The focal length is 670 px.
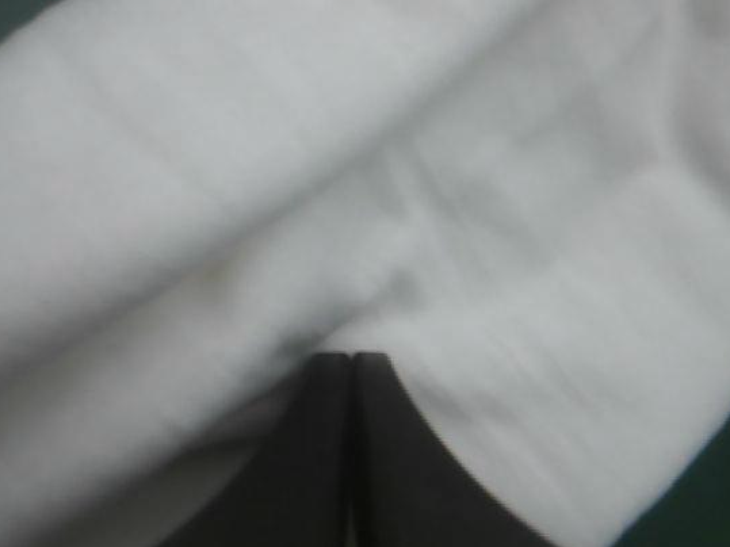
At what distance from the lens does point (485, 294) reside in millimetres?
133

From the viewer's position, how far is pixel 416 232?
126 mm

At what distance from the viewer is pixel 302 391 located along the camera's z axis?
0.334 feet

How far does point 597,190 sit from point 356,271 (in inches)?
2.28

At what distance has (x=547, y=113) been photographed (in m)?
0.137

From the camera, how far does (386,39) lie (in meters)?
0.117

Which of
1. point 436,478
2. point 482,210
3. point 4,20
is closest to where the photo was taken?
point 436,478

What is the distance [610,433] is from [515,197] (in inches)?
2.07

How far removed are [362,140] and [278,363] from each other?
42 millimetres

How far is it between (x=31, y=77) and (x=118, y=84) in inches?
0.48

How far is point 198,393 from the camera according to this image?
109 mm

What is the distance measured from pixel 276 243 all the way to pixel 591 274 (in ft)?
0.221

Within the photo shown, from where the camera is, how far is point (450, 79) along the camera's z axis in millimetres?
125

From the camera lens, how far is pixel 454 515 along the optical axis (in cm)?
7.2

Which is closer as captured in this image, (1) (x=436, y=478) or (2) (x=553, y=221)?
(1) (x=436, y=478)

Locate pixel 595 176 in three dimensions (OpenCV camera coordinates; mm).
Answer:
(49, -21, 142)

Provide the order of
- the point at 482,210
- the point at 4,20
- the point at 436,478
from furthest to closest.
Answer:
the point at 482,210
the point at 4,20
the point at 436,478

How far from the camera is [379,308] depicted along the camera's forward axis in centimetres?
12.4

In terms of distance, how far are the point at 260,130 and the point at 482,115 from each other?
0.048 meters

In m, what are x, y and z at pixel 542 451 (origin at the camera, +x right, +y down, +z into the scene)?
(0.035, 0.035, 0.137)

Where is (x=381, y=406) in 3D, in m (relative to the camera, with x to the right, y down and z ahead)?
(0.002, 0.019, 0.097)

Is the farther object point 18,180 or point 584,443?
point 584,443

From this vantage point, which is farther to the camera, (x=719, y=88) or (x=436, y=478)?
(x=719, y=88)
